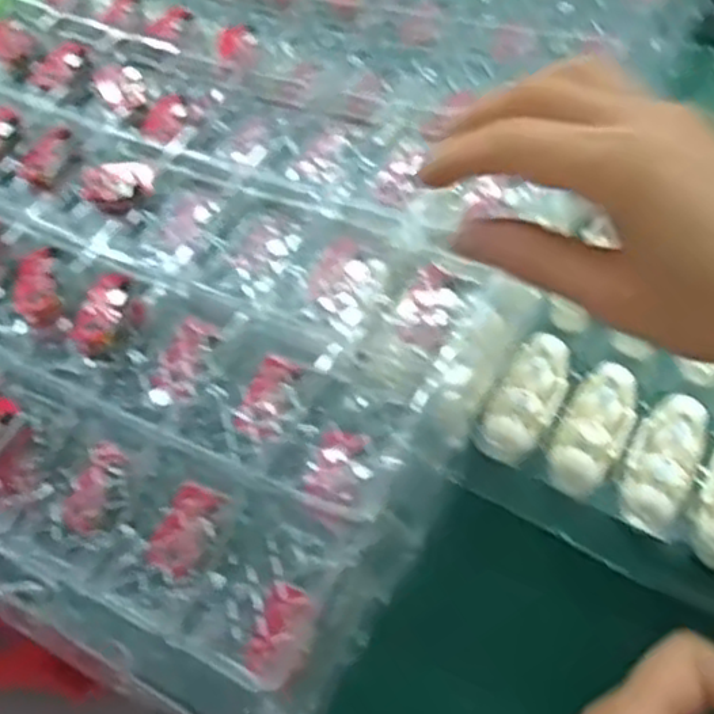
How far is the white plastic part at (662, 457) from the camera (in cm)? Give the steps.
Endpoints: (690, 396), (636, 529)
Real size ≈ 6.0 cm
Size in pixels = √((690 − 636)² + (529 − 396)²) = 144 px
Focal length ≈ 890 px
Distance = focal length × real size / size in pixels = 890 × 6.0 / 144 = 37.1 cm
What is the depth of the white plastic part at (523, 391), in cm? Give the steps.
Endpoints: (562, 340), (492, 458)
Real size ≈ 6.0 cm
Size in pixels = √((562 − 492)² + (458 − 340)²) = 137 px
Distance = focal length × real size / size in pixels = 890 × 6.0 / 137 = 39.0 cm
